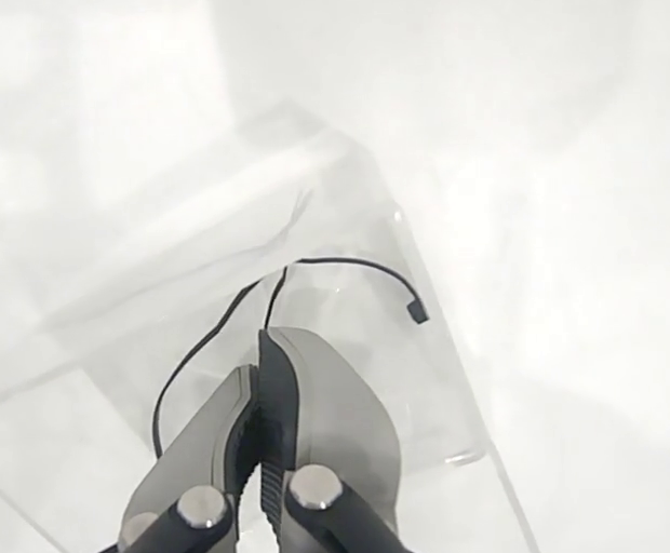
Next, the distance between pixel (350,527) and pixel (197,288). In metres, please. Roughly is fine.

0.06 metres

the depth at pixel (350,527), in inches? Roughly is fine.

3 inches

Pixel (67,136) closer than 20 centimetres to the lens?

yep

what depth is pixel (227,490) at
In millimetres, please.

86 millimetres

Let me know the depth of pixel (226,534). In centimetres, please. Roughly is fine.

8 centimetres

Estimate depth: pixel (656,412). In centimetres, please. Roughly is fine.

13 centimetres

